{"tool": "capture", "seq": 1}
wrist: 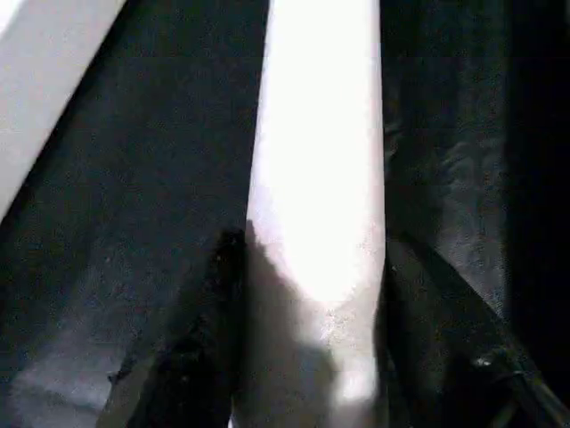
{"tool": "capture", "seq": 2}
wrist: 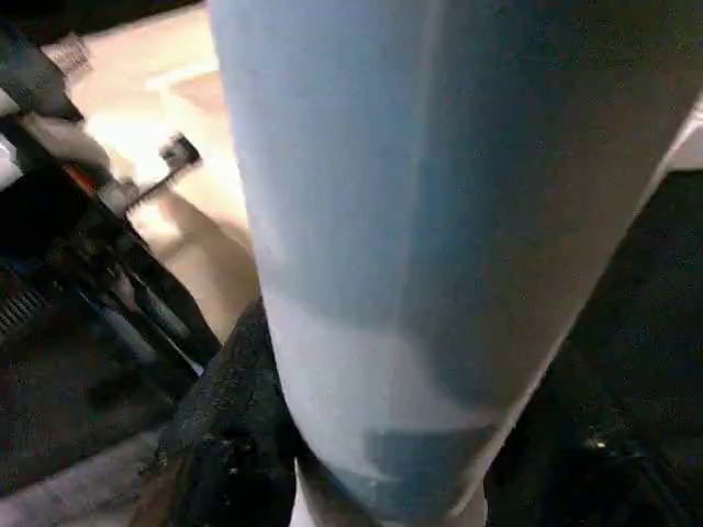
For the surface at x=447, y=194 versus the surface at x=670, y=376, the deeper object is the surface at x=670, y=376.
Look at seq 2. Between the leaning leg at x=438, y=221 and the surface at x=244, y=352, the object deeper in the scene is the surface at x=244, y=352.
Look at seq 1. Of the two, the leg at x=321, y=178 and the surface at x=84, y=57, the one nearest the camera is the leg at x=321, y=178.
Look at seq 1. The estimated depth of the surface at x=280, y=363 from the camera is 80 millimeters.
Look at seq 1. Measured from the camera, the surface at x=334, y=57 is 107 millimeters away.
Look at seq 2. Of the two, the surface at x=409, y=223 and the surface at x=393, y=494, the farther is the surface at x=393, y=494.
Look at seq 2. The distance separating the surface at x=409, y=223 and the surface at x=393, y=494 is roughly 57 millimeters.
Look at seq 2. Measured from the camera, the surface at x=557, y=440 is 73 millimeters away.
